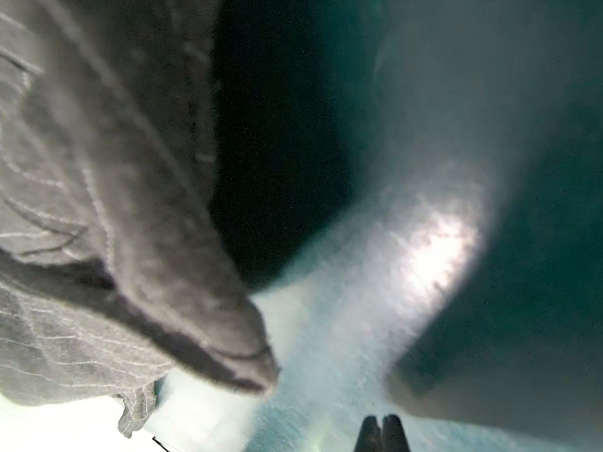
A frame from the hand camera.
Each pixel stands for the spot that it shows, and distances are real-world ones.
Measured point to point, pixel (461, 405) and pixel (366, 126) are 66 mm apart.
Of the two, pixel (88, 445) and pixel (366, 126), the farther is pixel (88, 445).
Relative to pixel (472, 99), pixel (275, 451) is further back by 175 mm.
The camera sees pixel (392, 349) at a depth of 80 mm.
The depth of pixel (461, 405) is 75 mm.
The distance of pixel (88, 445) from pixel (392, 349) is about 817 mm.
